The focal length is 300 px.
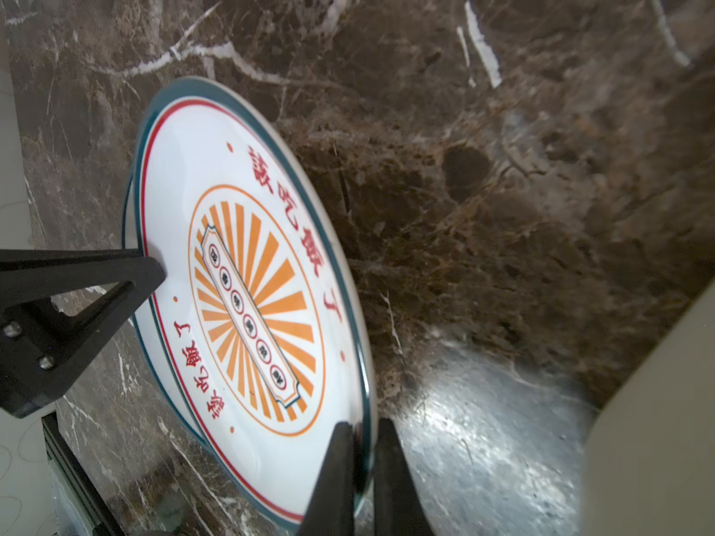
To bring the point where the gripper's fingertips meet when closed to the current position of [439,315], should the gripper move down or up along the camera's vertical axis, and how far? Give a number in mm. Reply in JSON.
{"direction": "up", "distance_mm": 33}

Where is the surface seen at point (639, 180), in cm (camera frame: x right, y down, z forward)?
(7.5, -2.2, 7.7)

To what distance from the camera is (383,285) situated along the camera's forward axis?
0.12 metres

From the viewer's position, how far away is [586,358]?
90 mm

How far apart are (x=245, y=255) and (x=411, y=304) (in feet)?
0.26

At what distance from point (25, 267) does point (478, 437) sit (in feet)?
0.74

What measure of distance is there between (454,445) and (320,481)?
7.2 centimetres

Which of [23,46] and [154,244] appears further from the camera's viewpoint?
[23,46]

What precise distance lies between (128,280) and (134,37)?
14.3 cm

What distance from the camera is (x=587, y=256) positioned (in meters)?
0.09

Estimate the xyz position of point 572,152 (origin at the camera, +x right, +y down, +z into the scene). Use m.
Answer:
(0.062, -0.031, 0.084)

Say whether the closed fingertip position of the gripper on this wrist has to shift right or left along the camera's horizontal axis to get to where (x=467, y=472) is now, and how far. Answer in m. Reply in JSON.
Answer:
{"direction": "right", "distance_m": 0.042}

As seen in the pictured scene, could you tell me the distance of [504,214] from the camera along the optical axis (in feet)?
0.32

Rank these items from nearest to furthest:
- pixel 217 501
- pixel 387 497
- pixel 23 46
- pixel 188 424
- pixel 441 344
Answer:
1. pixel 387 497
2. pixel 441 344
3. pixel 188 424
4. pixel 217 501
5. pixel 23 46

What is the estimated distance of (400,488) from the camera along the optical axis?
0.07 meters

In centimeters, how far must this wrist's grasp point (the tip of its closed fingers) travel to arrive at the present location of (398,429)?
4.4

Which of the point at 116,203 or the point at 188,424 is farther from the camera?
the point at 116,203

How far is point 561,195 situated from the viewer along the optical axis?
8.7cm

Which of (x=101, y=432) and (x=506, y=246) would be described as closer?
(x=506, y=246)

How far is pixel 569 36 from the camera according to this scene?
8.0cm

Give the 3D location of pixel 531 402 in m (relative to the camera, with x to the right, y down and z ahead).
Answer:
(0.059, 0.043, 0.101)

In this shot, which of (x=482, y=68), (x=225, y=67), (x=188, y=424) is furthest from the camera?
(x=188, y=424)

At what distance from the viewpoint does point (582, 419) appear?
0.09m

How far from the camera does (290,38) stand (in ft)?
0.42

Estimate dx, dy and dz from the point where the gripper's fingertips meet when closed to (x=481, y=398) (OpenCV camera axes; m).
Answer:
(0.044, -0.005, 0.015)

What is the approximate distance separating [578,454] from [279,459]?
131 mm

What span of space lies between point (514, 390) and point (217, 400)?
166 millimetres
